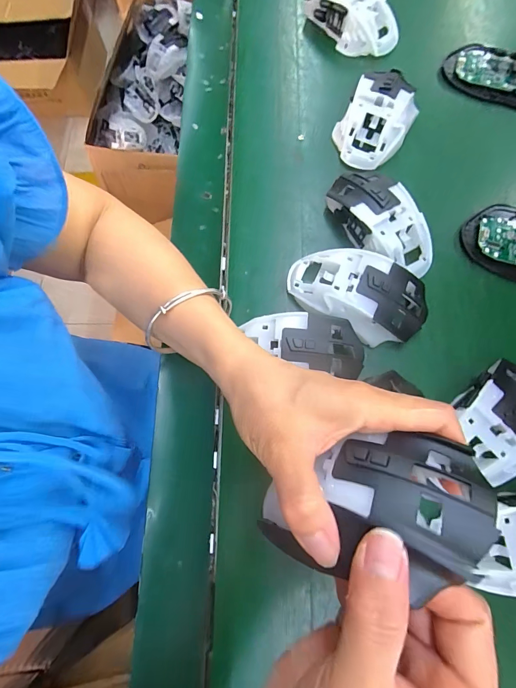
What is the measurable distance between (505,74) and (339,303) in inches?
12.76

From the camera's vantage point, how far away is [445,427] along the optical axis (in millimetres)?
167

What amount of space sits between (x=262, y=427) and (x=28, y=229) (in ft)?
0.653

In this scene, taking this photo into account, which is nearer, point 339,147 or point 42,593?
point 42,593

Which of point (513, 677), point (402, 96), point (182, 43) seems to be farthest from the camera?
point (182, 43)

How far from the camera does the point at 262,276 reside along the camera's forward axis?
31.3 cm

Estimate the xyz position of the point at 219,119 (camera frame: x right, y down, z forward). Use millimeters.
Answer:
(-41, -240, 363)

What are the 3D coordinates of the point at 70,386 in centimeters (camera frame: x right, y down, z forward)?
(-12.0, 2.7, 21.6)

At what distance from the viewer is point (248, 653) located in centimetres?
24.6

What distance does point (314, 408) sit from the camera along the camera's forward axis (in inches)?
6.75

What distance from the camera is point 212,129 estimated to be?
0.360 m

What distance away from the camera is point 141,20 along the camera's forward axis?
0.789m

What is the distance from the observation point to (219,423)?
0.285 meters

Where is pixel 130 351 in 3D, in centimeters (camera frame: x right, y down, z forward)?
(-17.1, 1.0, 45.4)

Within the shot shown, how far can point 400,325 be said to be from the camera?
276 mm

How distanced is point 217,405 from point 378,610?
188mm

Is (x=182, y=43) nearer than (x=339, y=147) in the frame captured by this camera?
No

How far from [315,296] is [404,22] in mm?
373

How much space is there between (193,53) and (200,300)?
0.330m

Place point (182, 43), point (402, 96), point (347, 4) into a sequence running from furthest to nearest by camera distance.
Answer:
point (182, 43) → point (347, 4) → point (402, 96)

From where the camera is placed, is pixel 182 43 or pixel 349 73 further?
pixel 182 43

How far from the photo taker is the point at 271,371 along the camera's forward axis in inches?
7.40

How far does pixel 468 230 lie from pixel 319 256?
14.6 centimetres
